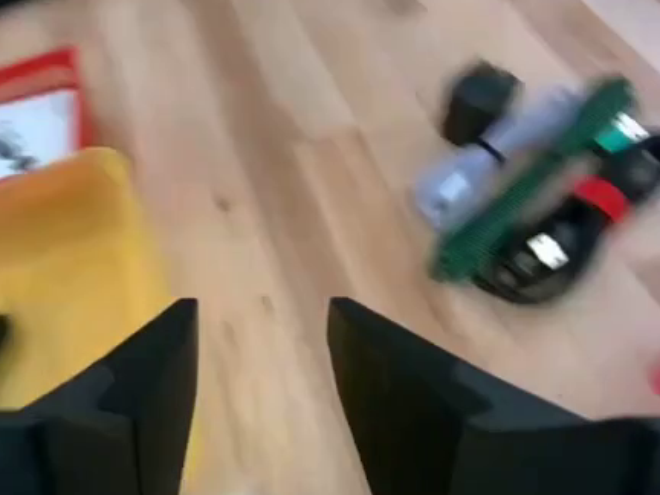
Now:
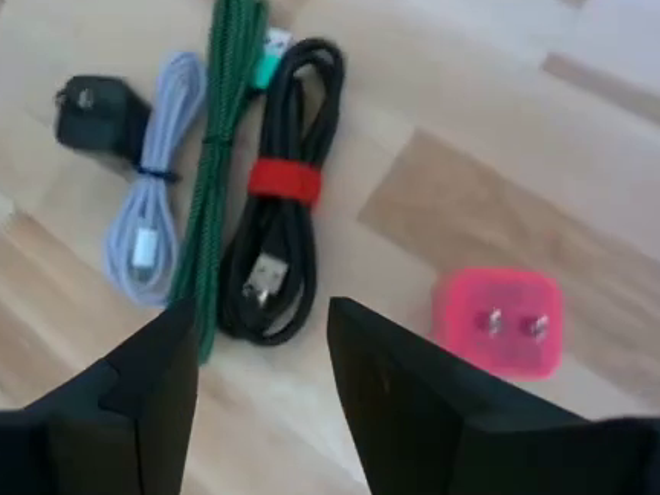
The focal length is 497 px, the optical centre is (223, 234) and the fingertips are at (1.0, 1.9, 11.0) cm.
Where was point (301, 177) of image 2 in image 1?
[618, 202]
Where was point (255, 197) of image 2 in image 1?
[570, 198]
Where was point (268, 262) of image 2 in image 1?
[549, 242]
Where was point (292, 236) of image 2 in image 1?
[576, 241]
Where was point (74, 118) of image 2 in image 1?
[474, 83]
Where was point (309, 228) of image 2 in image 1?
[593, 242]
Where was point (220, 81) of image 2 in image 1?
[574, 126]
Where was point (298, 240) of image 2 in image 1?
[579, 246]
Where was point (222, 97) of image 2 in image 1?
[571, 135]
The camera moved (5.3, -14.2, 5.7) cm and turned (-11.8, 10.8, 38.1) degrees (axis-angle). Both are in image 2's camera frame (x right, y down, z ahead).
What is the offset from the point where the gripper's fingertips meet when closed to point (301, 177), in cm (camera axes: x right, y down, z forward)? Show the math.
In image 1: (618, 202)
Lens distortion: small
With the camera's turn undone = (618, 202) rotated by (11.8, -10.8, -38.1) degrees = (385, -92)
Parallax in y = -92 - 177 = -269 px
Pixels from centre = -92 - 234 = -326 px
Depth = (focal length * move down - pixels from centre * move ahead) / parallax = (497 * (-14.2) - (-326) * 5.7) / (-269) = (-7057.4 - (-1858.2)) / (-269) = -5199.2 / (-269) = 19.3 cm
Right of the camera = (x - centre x) * depth / focal length = (301 - 223) * 19.3 / 497 = 3.0 cm
Down from the camera = (y - centre y) * depth / focal length = (177 - 234) * 19.3 / 497 = -2.2 cm
Offset = (right, down, depth) - fingertips = (3.0, -2.2, 19.3) - (1.0, 1.9, 11.0) = (2.0, -4.1, 8.3) cm
Would closing now pinch that exact spot? no
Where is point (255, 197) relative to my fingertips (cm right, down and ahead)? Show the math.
In image 1: (570, 198)
Lens distortion: small
With the camera's turn undone = (570, 198) rotated by (11.8, -10.8, -38.1) degrees = (349, -69)
Parallax in y = -69 - 197 = -266 px
Pixels from centre = -69 - 234 = -303 px
Depth = (focal length * move down - pixels from centre * move ahead) / parallax = (497 * (-14.2) - (-303) * 5.7) / (-266) = (-7057.4 - (-1727.1)) / (-266) = -5330.3 / (-266) = 20.0 cm
Right of the camera = (x - centre x) * depth / focal length = (255 - 223) * 20.0 / 497 = 1.3 cm
Down from the camera = (y - centre y) * depth / focal length = (197 - 234) * 20.0 / 497 = -1.5 cm
Offset = (right, down, depth) - fingertips = (1.3, -1.5, 20.0) - (1.0, 1.9, 11.0) = (0.3, -3.4, 9.0) cm
Would closing now pinch that exact spot? no
